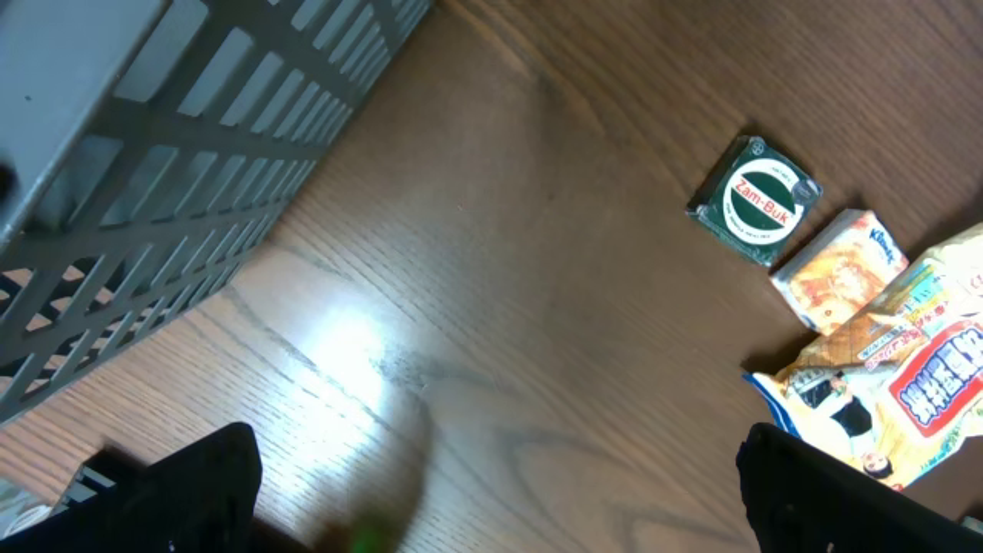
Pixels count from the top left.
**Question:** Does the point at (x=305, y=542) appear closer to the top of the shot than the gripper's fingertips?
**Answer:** no

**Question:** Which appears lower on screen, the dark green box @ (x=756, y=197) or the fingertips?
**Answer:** the fingertips

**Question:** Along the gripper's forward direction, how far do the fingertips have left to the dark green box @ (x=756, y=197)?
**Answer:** 24.7 cm

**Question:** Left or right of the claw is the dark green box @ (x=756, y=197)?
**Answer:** right

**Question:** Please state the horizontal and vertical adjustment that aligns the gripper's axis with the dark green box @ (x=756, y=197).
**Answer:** right: 17.2 cm / down: 2.4 cm

